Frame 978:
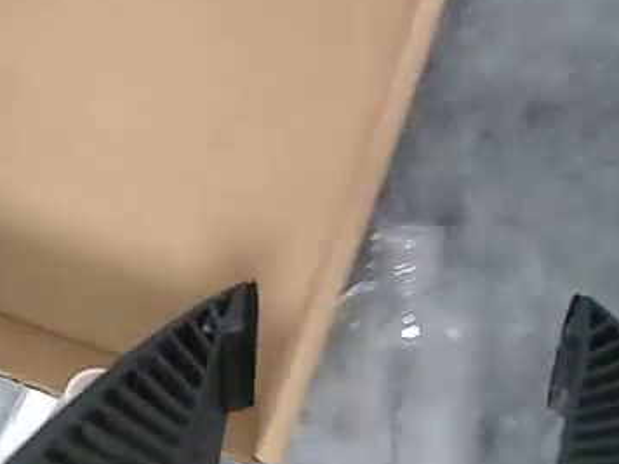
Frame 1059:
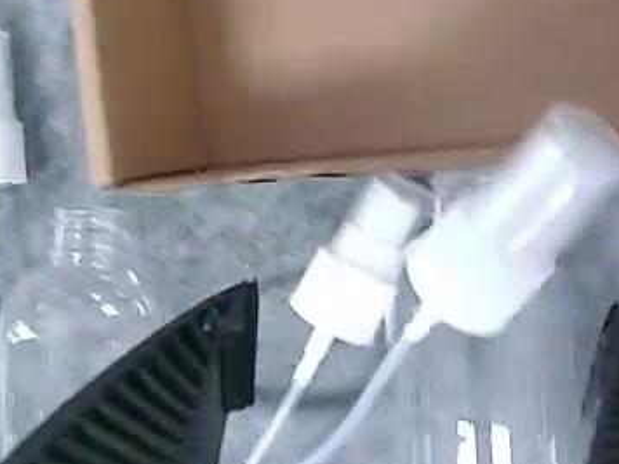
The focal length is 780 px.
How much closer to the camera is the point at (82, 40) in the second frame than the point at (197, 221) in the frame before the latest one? 0.084 metres
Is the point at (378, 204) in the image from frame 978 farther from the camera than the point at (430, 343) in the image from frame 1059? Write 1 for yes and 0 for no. 1
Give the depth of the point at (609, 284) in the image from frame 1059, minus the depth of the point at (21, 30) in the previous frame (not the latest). -0.060 metres
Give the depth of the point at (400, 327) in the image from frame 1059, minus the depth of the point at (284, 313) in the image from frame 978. -0.032 metres
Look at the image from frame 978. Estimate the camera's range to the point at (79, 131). About 0.251 metres
